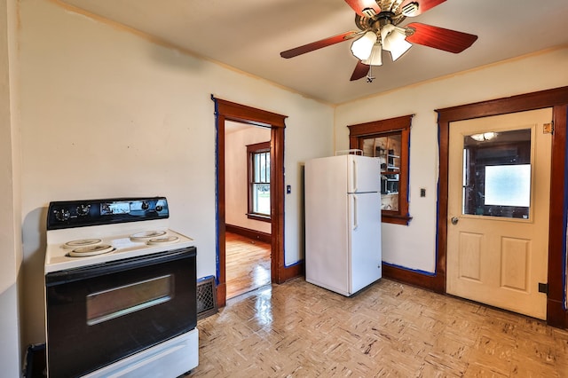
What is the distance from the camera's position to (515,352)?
1928mm

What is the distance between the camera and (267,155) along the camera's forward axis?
553 centimetres

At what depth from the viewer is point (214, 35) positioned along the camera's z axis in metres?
2.09

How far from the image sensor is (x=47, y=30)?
1.68 meters

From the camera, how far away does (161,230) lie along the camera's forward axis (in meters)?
2.05

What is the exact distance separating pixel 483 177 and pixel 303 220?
2103 mm

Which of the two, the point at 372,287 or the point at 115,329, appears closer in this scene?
the point at 115,329

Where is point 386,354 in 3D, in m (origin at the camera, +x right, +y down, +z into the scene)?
(0.78, 1.26, 1.92)

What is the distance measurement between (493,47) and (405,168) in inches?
56.3

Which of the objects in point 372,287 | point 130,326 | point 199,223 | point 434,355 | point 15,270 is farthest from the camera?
point 372,287

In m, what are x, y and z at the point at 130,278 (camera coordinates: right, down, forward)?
(-0.88, 0.51, 1.45)

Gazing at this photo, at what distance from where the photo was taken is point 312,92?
3398 millimetres

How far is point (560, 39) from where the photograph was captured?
2.12m

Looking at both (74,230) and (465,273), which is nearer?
(74,230)

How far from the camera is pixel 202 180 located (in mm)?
2467

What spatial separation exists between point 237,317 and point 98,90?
226 cm

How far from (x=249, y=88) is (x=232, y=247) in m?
3.27

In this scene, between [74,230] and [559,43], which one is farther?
[559,43]

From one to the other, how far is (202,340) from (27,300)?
1.21 m

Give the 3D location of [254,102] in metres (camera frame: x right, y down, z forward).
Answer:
(-0.34, -0.99, 2.90)

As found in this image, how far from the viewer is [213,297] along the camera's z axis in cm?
252

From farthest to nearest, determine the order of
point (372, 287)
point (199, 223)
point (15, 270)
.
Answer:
point (372, 287) → point (199, 223) → point (15, 270)

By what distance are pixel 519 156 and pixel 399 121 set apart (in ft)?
4.10
